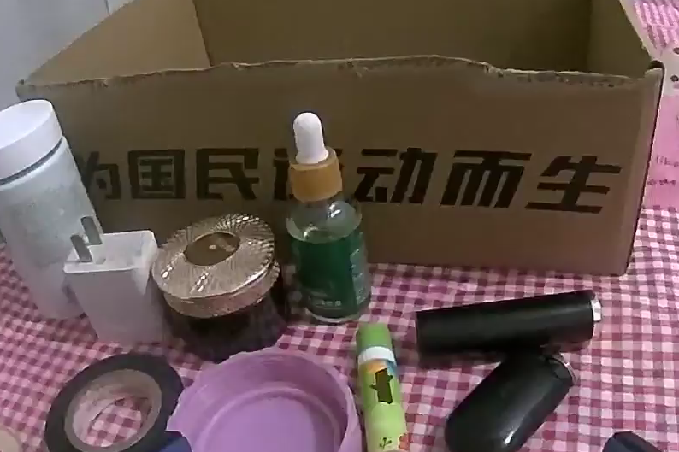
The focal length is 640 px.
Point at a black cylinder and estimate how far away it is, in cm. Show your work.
Position in the image: (507, 323)
Edge pixels: (417, 336), (595, 314)
Apparent size = √((595 - 417)² + (336 - 314)²) = 179 px
Physical size ≈ 7.5 cm
Distance from the camera = focal length · physical size / apparent size = 640 · 7.5 / 179 = 26.8 cm
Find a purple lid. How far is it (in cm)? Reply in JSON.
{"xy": [272, 438], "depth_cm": 24.7}
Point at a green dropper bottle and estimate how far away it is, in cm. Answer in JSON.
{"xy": [327, 246], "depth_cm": 26.3}
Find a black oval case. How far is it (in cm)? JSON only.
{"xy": [507, 421], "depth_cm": 23.1}
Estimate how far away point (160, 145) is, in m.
0.285
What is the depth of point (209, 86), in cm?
25.8
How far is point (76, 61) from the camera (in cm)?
32.0
